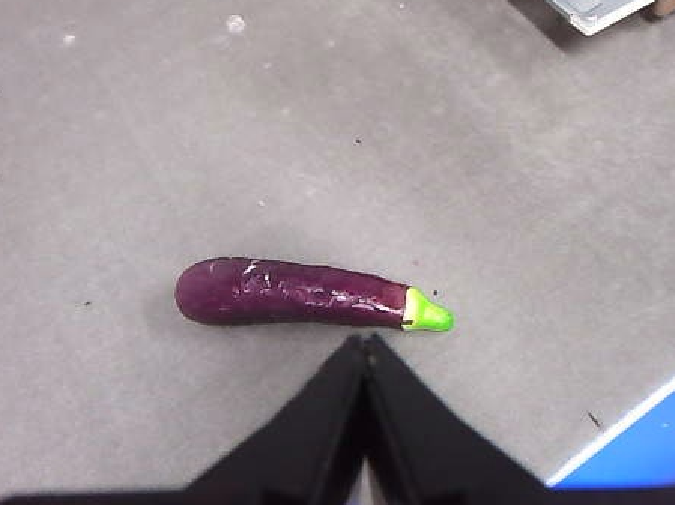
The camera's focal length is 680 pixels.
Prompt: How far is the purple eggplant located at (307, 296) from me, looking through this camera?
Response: In this image, the depth of the purple eggplant located at (307, 296) is roughly 39.8cm.

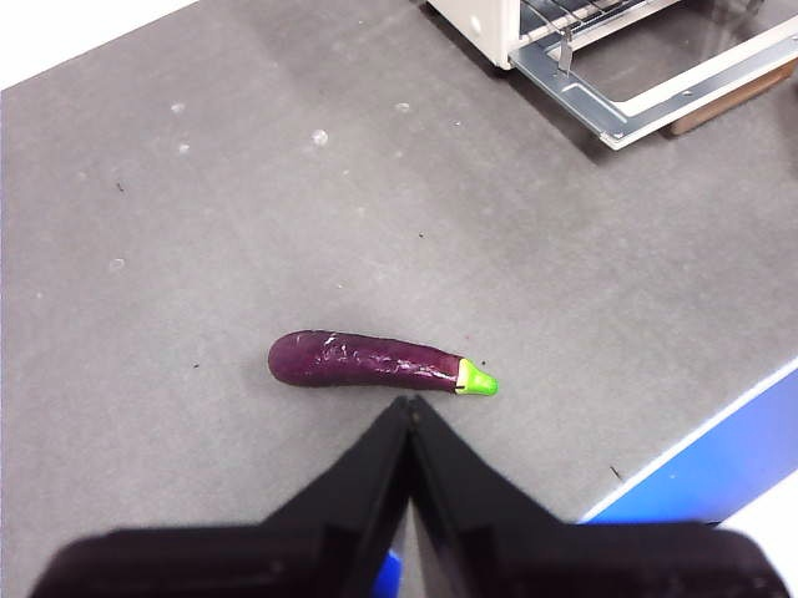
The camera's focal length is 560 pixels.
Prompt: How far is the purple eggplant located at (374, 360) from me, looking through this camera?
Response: In this image, the depth of the purple eggplant located at (374, 360) is roughly 39.9cm.

